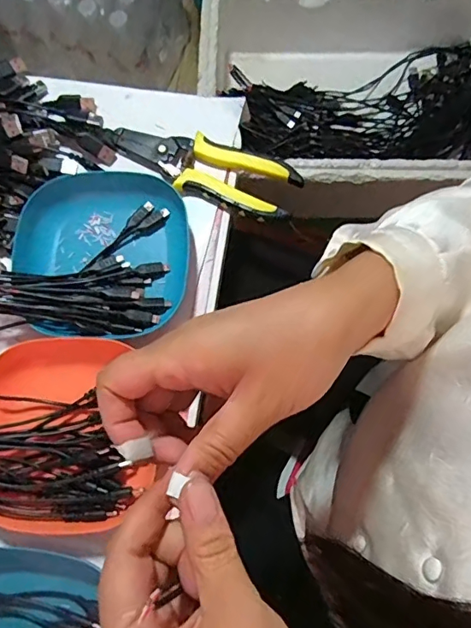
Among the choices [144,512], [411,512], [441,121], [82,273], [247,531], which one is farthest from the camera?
[441,121]

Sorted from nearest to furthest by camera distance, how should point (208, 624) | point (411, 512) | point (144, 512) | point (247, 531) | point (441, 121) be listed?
1. point (208, 624)
2. point (144, 512)
3. point (411, 512)
4. point (247, 531)
5. point (441, 121)

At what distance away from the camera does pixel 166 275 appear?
0.42 m

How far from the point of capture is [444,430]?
0.27 m

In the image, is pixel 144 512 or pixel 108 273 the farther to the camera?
pixel 108 273

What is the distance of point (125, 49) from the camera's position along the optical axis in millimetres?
874

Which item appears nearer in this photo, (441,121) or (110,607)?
(110,607)

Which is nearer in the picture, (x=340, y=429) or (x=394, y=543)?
(x=394, y=543)

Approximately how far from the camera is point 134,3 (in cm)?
85.6

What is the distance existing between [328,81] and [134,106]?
0.46 meters

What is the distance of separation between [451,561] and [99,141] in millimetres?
406

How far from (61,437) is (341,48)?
2.216 ft

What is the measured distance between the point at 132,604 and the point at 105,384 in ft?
0.31

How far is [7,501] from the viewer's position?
1.182ft

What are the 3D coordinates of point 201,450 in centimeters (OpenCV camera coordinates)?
(-1.5, 6.1, 22.4)

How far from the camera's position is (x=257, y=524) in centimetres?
61.2

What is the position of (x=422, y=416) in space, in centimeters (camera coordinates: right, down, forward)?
(10.8, 5.9, 28.9)

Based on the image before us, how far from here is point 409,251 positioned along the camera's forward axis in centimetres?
26.3

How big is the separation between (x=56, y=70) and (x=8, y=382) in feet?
2.56

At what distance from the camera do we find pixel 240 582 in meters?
0.20

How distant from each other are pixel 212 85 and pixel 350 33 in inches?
9.38

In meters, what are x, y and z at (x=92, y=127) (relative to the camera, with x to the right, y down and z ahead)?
(-0.129, -0.167, 0.455)

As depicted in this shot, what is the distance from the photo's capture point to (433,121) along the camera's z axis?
2.233 feet
